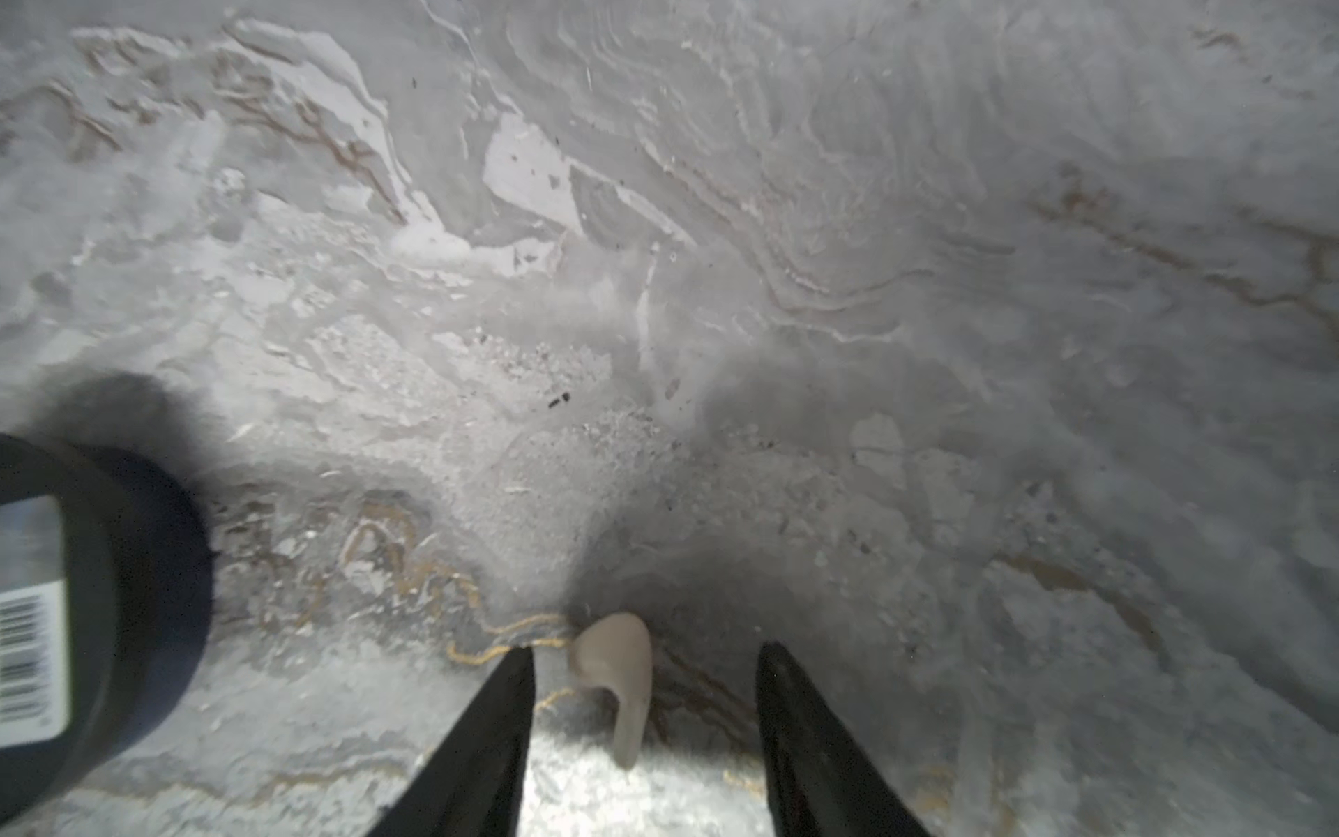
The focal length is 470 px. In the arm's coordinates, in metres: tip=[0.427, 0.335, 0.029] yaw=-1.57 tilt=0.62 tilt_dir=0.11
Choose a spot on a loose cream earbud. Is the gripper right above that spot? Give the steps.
Loose cream earbud: pixel (610, 651)
Where the gripper would land: (656, 654)
Offset right in the image ≈ -0.010 m
Offset up in the image ≈ 0.001 m
Image right, in the arm's axes = (cos(yaw), sin(yaw)) = (cos(-1.57), sin(-1.57)) = (0.001, -1.000)
Image up, in the arm's axes = (-sin(yaw), cos(yaw)) = (1.000, 0.001)
Move = offset right × image right + offset up × image up = -0.010 × (0.001, -1.000) + 0.001 × (1.000, 0.001) = (0.001, 0.010) m
New position = tip + move = (0.427, 0.335) + (0.001, 0.010) = (0.428, 0.345) m
Distance to move = √(0.001² + 0.010²) = 0.010 m
Lined up (within 0.02 m)? 0.010 < 0.02, so yes
